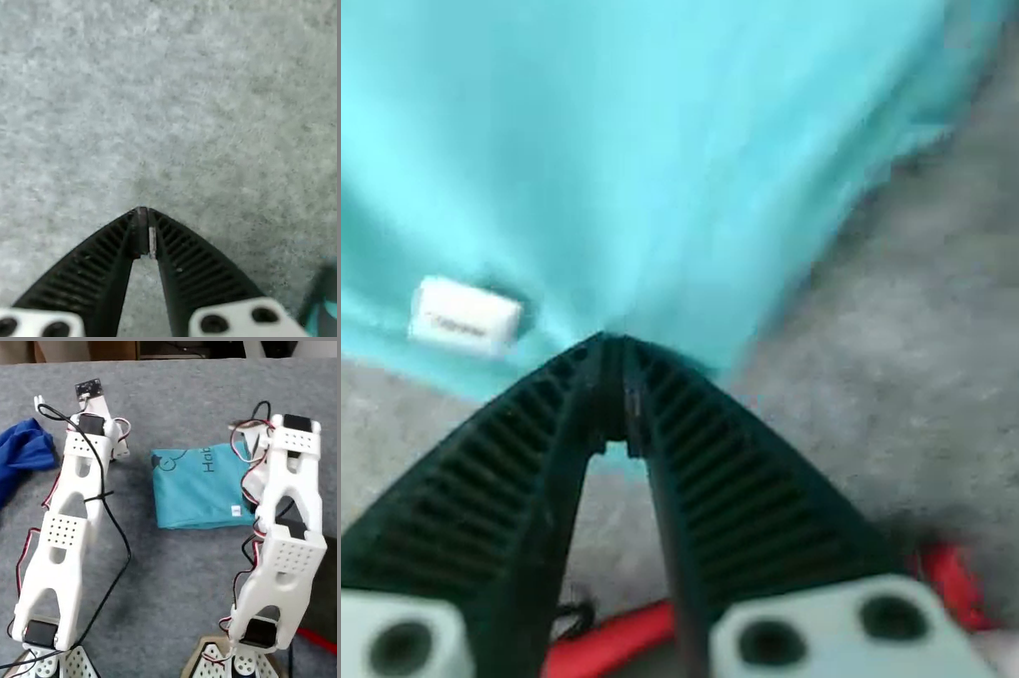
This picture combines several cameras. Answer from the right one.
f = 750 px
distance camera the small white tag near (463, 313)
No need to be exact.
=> 16 centimetres.
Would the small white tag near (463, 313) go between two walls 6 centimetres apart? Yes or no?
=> Yes.
